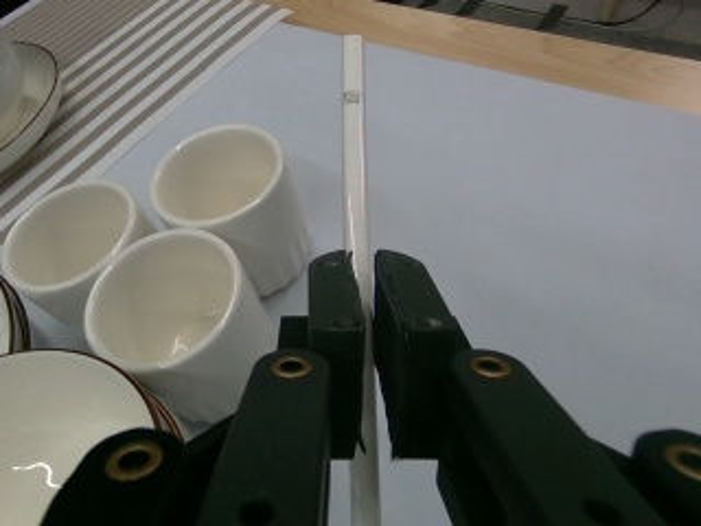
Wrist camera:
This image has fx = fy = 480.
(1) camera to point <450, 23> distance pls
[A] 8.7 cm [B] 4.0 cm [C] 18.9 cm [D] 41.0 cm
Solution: [D] 41.0 cm
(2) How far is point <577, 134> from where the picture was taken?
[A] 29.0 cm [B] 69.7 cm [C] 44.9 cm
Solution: [A] 29.0 cm
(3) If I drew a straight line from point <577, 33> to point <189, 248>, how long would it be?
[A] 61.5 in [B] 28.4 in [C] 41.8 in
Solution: [A] 61.5 in
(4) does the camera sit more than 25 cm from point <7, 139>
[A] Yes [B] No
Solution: [A] Yes
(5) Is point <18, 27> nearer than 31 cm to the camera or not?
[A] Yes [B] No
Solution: [B] No
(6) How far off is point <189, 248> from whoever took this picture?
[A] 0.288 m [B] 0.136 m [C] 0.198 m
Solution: [C] 0.198 m
